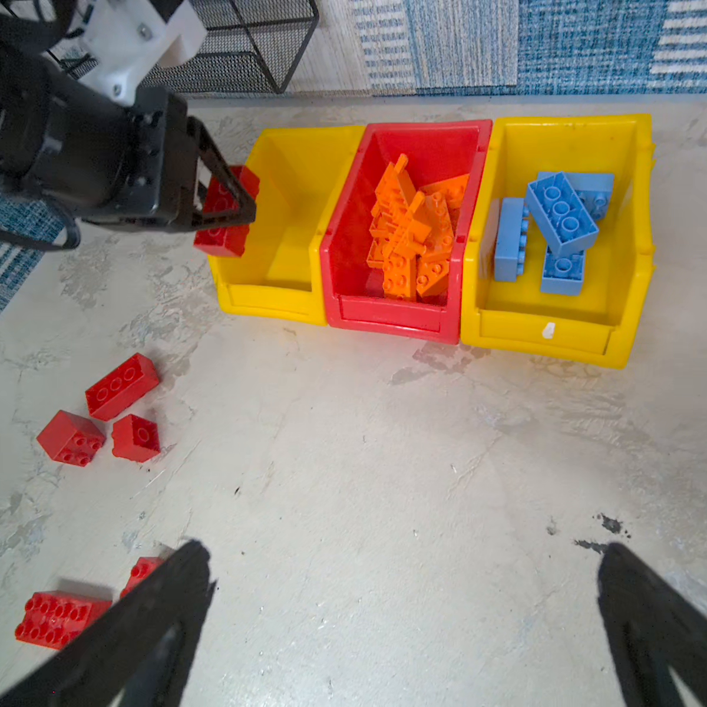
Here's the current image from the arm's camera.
Query: If the hand keeps moving straight where it points, how far until the fingertips are level with the small red lego at (70, 438)?
Result: 0.239 m
Query: If the hand keeps moving straight where it points, how far until the fingertips are level with the yellow bin at (584, 327)?
Result: 0.195 m
Query: how far sideways is the small red lego at (70, 438) from the tool tip
Result: left by 0.308 m
